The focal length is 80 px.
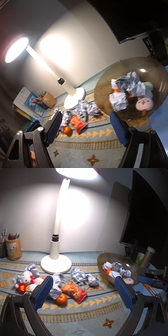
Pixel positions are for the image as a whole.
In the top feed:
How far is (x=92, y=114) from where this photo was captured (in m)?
0.274

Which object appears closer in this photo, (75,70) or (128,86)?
(128,86)

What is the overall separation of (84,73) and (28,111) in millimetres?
583

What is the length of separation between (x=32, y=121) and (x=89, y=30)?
0.796m

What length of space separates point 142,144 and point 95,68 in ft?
1.355

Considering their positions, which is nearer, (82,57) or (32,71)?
(82,57)

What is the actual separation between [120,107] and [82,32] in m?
0.356

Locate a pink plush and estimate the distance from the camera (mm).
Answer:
(144, 104), 159 mm

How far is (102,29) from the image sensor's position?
30.4 cm

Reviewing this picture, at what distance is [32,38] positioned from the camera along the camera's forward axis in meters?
0.352

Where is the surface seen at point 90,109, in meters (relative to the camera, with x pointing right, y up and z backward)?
(0.024, -0.098, -0.289)

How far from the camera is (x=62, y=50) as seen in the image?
39.8 centimetres

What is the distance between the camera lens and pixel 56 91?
1.981 feet

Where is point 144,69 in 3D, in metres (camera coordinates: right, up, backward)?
(0.243, 0.066, -0.247)

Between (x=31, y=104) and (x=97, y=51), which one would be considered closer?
(x=97, y=51)

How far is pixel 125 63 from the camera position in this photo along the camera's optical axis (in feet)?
1.014

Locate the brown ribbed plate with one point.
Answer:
[159,72]

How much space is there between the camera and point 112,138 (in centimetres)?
18.7

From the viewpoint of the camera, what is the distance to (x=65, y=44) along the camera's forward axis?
1.238ft
